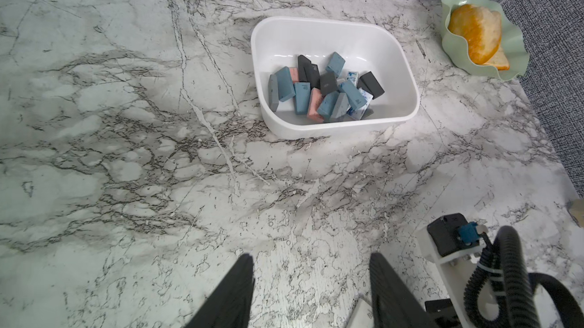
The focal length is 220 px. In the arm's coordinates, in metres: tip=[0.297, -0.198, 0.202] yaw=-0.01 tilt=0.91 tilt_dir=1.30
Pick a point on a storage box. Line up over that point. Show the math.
Storage box: at (327, 130)
Where the gripper would land: (256, 247)
Error right in the image ≈ 0.073 m
Error up in the image ≈ 0.128 m
Image right, in the arm's axes = (cos(yaw), sin(yaw)) = (cos(-0.01), sin(-0.01)) = (1.000, -0.010)
Image up, in the arm's axes = (-sin(yaw), cos(yaw)) = (0.010, 1.000)
Move = error right · image right + error up · image up = 0.073 · (1.000, -0.010) + 0.128 · (0.010, 1.000) = (0.074, 0.127) m
Target = tip + move = (0.297, -0.198) + (0.074, 0.127) = (0.371, -0.071) m
Distance to move = √(0.074² + 0.127²) = 0.147 m
Already lined up (within 0.02 m)? 0.147 ≥ 0.02, so no
